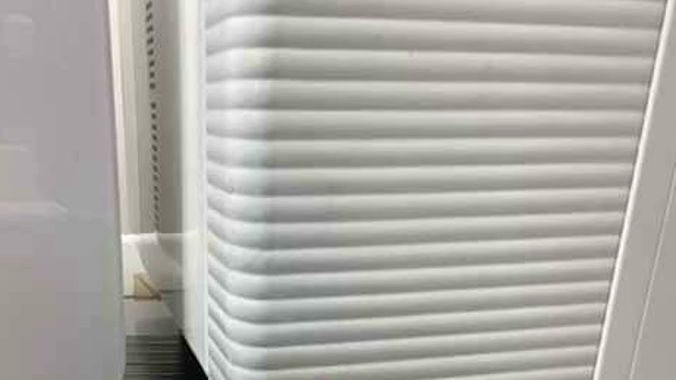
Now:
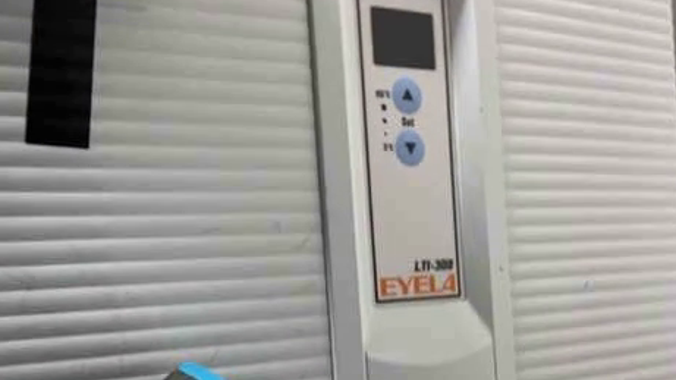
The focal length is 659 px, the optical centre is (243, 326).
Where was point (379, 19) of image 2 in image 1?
out of view
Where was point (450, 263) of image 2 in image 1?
out of view
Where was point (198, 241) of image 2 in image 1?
out of view
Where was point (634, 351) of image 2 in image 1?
out of view
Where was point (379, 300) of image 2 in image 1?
out of view
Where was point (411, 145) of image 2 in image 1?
out of view
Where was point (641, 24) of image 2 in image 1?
out of view
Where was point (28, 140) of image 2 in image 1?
out of view
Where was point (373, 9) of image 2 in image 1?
out of view
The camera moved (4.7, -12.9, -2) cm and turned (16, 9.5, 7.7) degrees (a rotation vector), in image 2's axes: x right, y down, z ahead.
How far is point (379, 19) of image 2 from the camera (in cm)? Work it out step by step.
Match in image 1: out of view, so can't triangulate
Depth by eye ≈ 22.3 cm
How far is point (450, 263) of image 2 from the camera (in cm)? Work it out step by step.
Match in image 1: out of view, so can't triangulate
Depth by eye ≈ 23.5 cm
